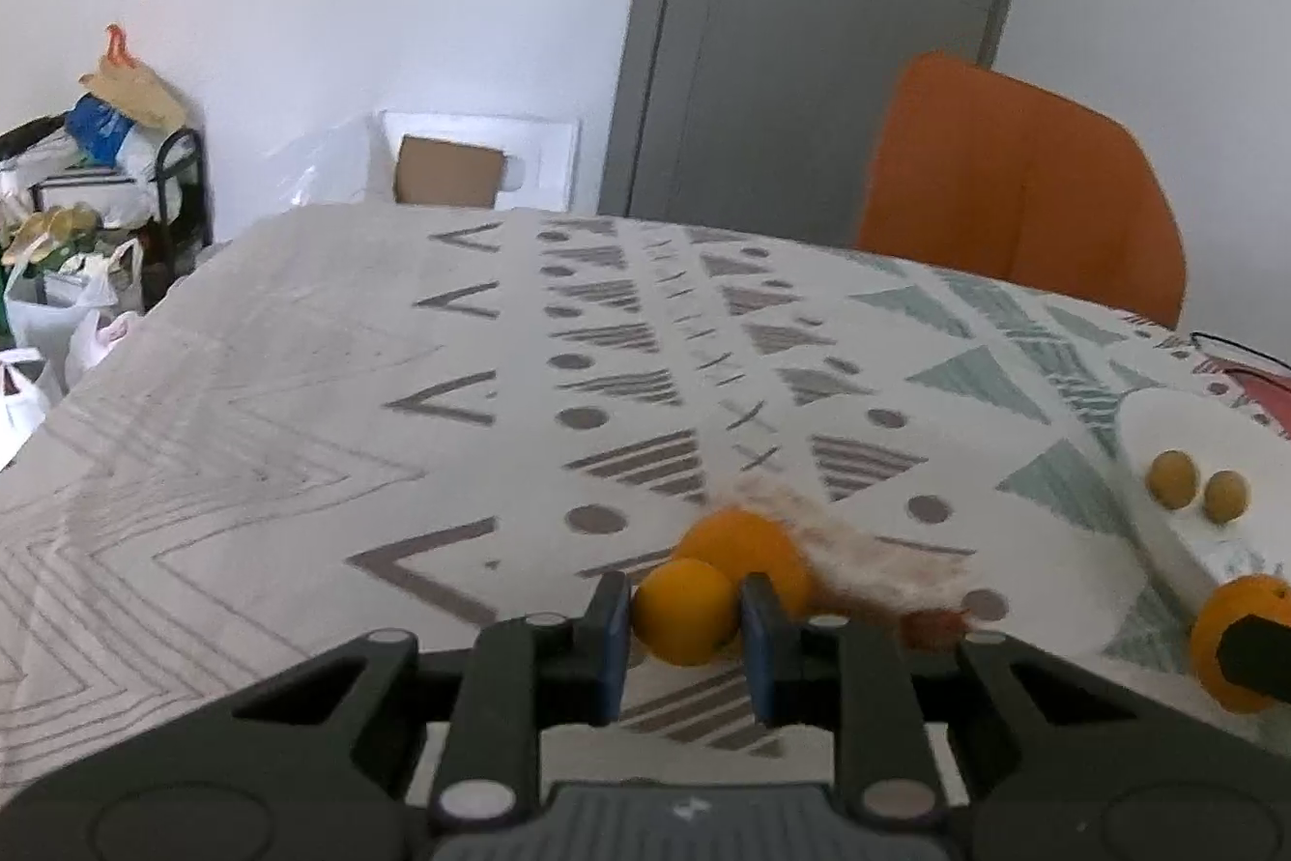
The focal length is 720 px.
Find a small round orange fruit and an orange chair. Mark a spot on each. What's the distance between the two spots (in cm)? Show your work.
Small round orange fruit: at (685, 613), depth ≈ 13.4 cm
Orange chair: at (1017, 190), depth ≈ 74.0 cm
Offset in the image plane ≈ 48.2 cm
Depth offset = 74.0 − 13.4 = 60.6 cm
Distance = √(offset in the image plane² + depth offset²) = √(48.2² + 60.6²) = 77.4 cm
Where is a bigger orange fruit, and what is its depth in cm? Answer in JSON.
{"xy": [765, 543], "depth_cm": 18.4}
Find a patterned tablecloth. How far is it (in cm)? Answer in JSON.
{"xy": [311, 393], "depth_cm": 24.5}
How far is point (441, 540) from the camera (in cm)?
19.9
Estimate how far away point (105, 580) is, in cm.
15.3
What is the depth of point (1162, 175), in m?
1.022
